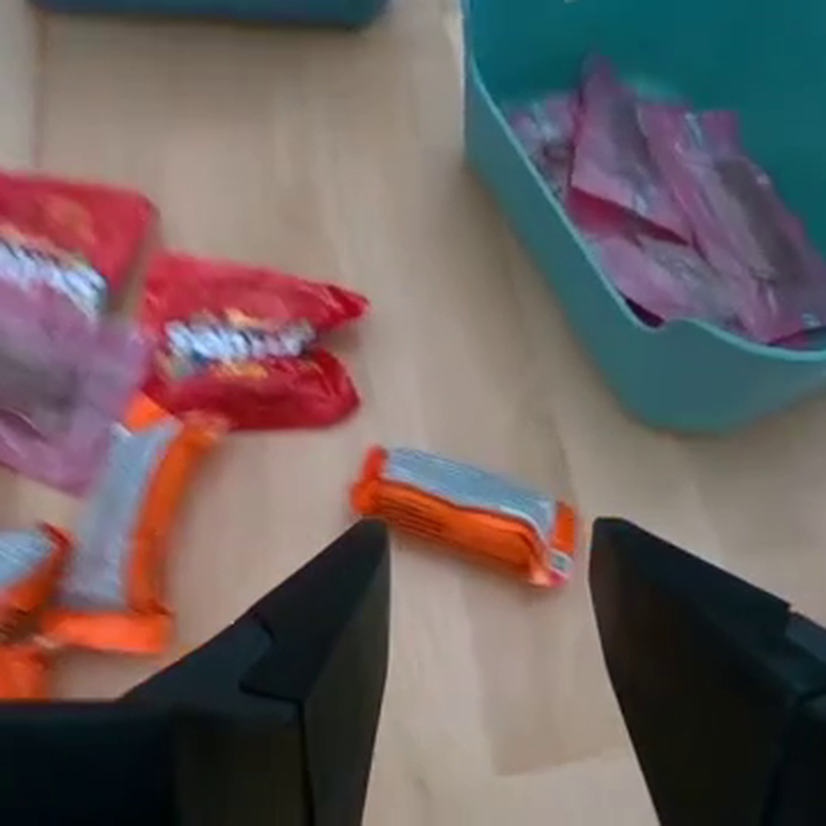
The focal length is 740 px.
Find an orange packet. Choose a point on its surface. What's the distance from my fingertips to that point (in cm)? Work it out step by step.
Where the fingertips would meet: pixel (493, 544), depth ~ 10.9 cm
Orange packet: pixel (446, 501), depth ~ 23.5 cm
Forward = object depth - fingertip depth = 23.5 - 10.9 = 12.6 cm
Right of the fingertips ~ -0.3 cm
Down from the fingertips ~ 0.8 cm
Total distance = sqrt(forward**2 + right**2 + down**2) = sqrt(12.6**2 + (-0.3)**2 + 0.8**2) = 12.6 cm
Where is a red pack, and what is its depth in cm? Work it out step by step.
Pixel: (237, 317)
Edges: (149, 331), (341, 362)
Span in pixels = sqrt((341 - 149)**2 + (362 - 331)**2) = 194 px
Actual span ~ 6.9 cm
Depth = focal length * actual span / span in pixels = 740 * 6.9 / 194 = 26.3 cm
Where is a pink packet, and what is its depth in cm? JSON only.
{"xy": [42, 425], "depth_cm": 24.8}
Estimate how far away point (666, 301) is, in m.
0.283
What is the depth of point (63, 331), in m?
0.262
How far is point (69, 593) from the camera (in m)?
0.216
